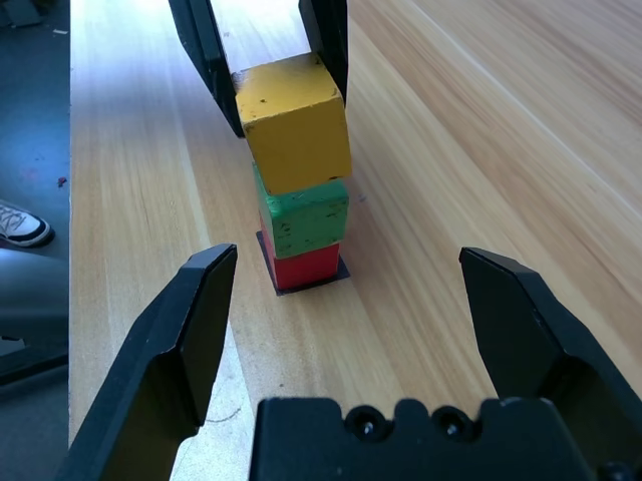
<question>Are the camera and the yellow block at (293, 120) separated by more than 400 mm?
[A] Yes
[B] No</question>
<answer>[B]</answer>
<question>Distance of the red block at (306, 267) from the lens?
[A] 239 mm
[B] 466 mm</question>
<answer>[A]</answer>
<question>What distance separates the point at (86, 279) from the camera?
[A] 461 mm
[B] 139 mm
[C] 253 mm</question>
<answer>[C]</answer>
<question>Q: distance between the green block at (303, 217) and the red block at (306, 267)?
[A] 82 mm
[B] 134 mm
[C] 220 mm
[D] 50 mm</question>
<answer>[D]</answer>
